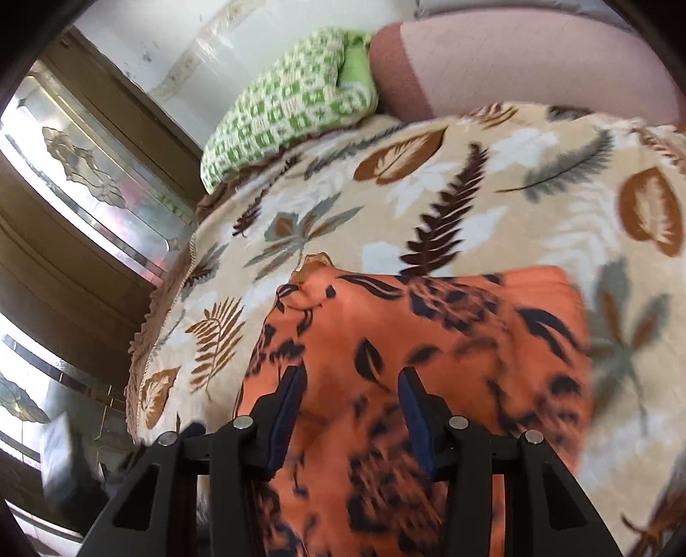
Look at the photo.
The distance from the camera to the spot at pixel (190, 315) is 0.419 meters.
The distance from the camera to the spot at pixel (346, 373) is 0.161 meters.
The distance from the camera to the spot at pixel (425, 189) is 0.296 meters.
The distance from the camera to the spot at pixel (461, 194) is 0.265 meters.
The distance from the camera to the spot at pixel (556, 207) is 0.195 meters.
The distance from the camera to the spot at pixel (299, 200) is 0.409 meters.
